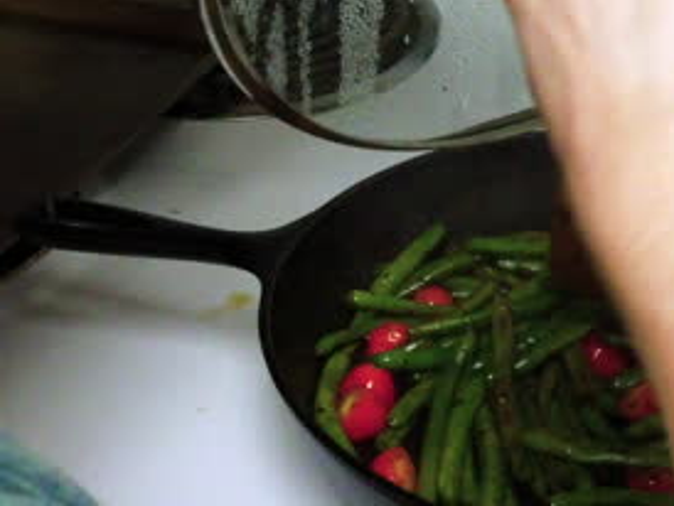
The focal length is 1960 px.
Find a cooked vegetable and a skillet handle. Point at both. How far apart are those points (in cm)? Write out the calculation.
Cooked vegetable: pixel (594, 453), depth ≈ 80.2 cm
Skillet handle: pixel (151, 237), depth ≈ 80.3 cm
Gap in the image plane ≈ 20.2 cm
Depth gap = 80.3 - 80.2 = 0.1 cm
Total distance = √(gap in the image plane² + depth gap²) = √(20.2² + 0.1²) = 20.2 cm
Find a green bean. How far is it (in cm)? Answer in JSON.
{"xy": [505, 386], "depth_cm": 84.8}
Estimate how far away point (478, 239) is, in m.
0.91
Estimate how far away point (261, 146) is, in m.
0.97
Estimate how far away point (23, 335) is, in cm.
84.1
